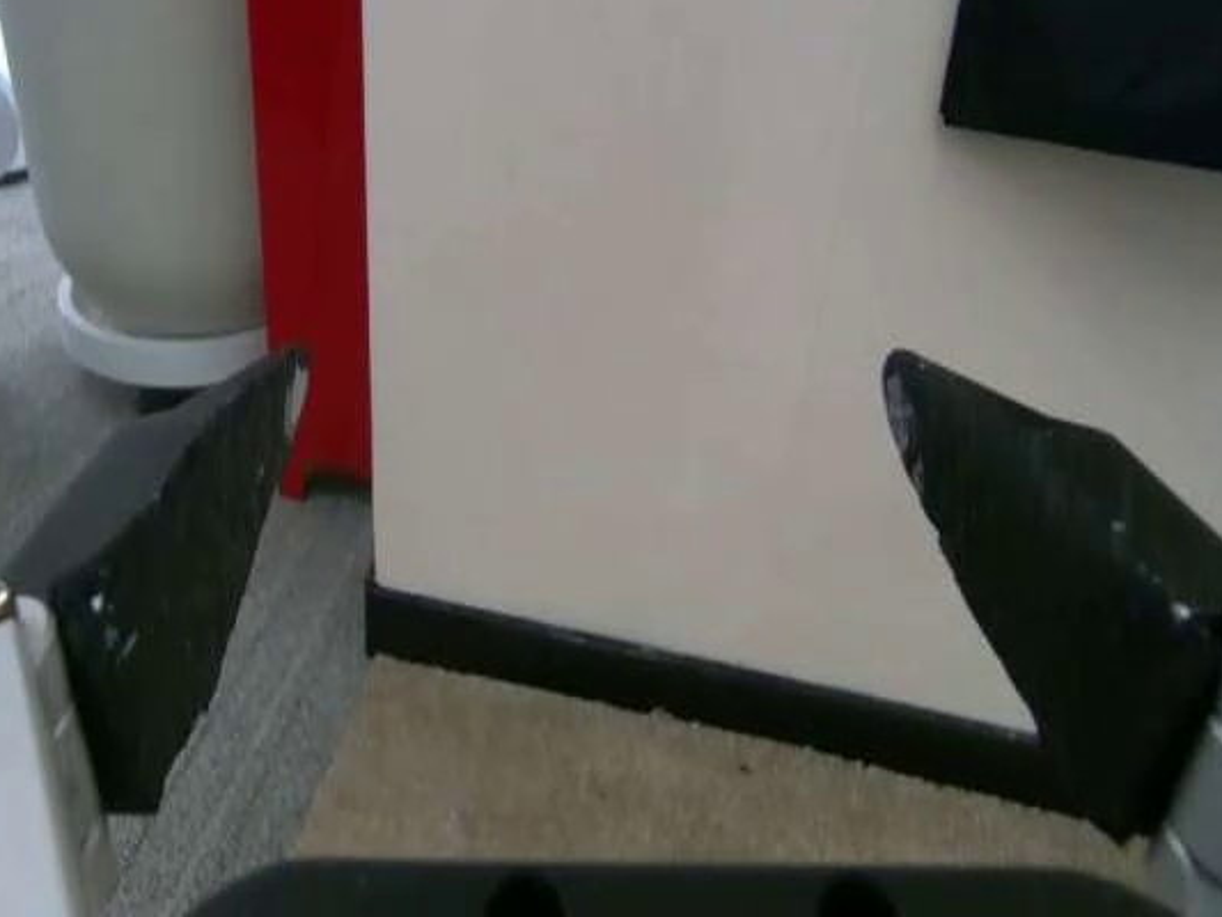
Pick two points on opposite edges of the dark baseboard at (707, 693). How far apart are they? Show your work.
True span ~ 58.5 cm
Edge pixels: (368, 615), (1049, 773)
Span in pixels = sqrt((1049 - 368)**2 + (773 - 615)**2) = 699 px
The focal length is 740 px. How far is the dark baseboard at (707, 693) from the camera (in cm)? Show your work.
Distance = focal length * true span / span in pixels = 740 * 58.5 / 699 = 61.9 cm
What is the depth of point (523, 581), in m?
0.651
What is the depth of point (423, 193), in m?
0.557
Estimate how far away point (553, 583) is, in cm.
64.7
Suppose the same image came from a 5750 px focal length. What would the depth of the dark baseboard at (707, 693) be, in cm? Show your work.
Distance = focal length * true span / span in pixels = 5750 * 58.5 / 699 = 481.2 cm
